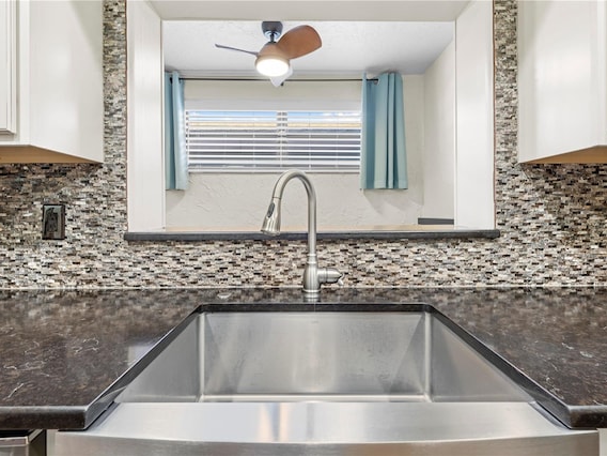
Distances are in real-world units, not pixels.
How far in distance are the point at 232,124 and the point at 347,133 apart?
1.09 metres

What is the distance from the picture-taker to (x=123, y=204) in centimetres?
124

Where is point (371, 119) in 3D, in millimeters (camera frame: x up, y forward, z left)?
(1008, 3874, -631)

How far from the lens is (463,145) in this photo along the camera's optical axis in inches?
55.3

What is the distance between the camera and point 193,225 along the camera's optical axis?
3851 mm

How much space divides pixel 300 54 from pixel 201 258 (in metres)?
1.97

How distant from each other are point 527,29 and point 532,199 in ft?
1.60

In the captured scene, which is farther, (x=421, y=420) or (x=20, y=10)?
(x=20, y=10)

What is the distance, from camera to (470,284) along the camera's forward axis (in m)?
1.24

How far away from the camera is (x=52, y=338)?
78 cm

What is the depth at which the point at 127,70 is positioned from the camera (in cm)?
125

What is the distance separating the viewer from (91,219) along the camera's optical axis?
4.05 feet

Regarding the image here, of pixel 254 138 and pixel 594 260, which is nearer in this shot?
pixel 594 260

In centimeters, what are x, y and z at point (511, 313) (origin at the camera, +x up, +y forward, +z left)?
(-19, 95, -47)

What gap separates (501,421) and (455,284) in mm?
781

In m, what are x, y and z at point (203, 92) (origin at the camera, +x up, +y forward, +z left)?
(1.26, 3.90, 0.93)

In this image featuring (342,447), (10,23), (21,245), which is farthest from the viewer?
(21,245)

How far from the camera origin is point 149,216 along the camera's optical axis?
1351 millimetres

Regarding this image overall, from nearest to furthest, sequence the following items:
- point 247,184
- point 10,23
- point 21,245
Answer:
point 10,23
point 21,245
point 247,184

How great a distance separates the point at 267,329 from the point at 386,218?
3.02 metres

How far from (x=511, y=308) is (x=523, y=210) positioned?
1.29 feet

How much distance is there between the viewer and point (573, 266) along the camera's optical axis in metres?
1.25

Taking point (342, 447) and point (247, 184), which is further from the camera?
point (247, 184)
